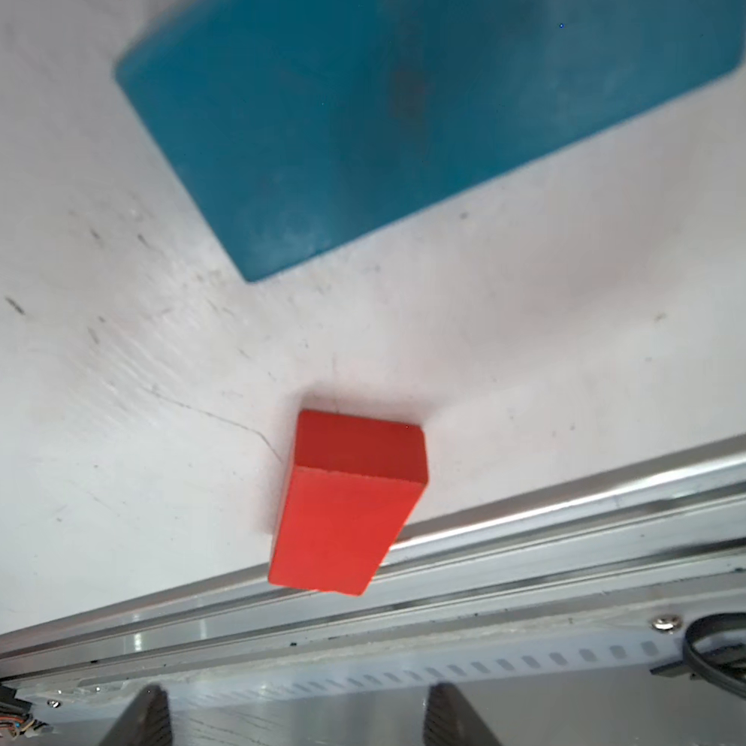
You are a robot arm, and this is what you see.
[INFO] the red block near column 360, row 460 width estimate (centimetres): 3.0
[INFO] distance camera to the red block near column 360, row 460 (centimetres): 11.1
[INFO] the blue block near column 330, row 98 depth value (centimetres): 5.7
